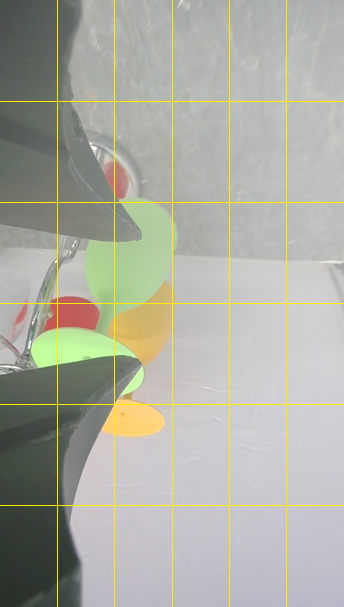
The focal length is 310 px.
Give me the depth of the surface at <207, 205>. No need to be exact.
~20 inches
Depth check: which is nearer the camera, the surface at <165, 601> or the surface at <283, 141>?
the surface at <165, 601>
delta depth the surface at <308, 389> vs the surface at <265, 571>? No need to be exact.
~5 inches
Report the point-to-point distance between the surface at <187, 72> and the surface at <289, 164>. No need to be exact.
~7 inches
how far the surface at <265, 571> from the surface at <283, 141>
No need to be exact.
~21 inches
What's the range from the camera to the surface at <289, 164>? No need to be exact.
~17 inches
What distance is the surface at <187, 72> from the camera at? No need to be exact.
~14 inches
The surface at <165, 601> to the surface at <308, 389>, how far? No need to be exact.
~13 inches
